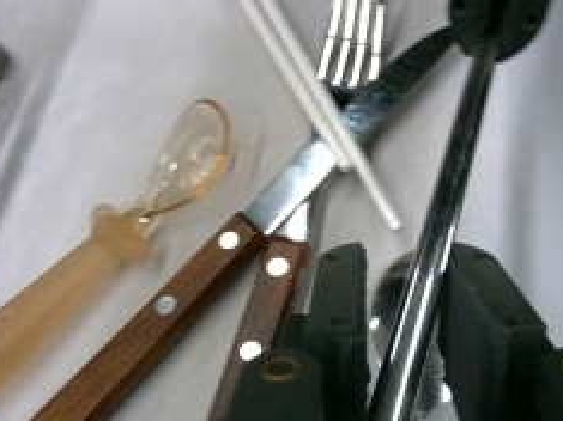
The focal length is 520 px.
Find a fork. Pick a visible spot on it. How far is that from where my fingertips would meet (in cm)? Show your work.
Where the fingertips would meet: at (403, 283), depth ≈ 11.4 cm
Fork: at (350, 53), depth ≈ 19.5 cm
Forward = object depth − fingertip depth = 19.5 − 11.4 = 8.1 cm
Right of the fingertips ≈ -1.3 cm
Down from the fingertips ≈ -8.1 cm
Total distance = √(forward² + right² + down²) = √(8.1² + (-1.3)² + (-8.1)²) = 11.5 cm
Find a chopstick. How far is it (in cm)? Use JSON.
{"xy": [293, 72], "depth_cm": 19.2}
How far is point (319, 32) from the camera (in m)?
0.203
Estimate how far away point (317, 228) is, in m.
0.171
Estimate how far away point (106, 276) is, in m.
0.174
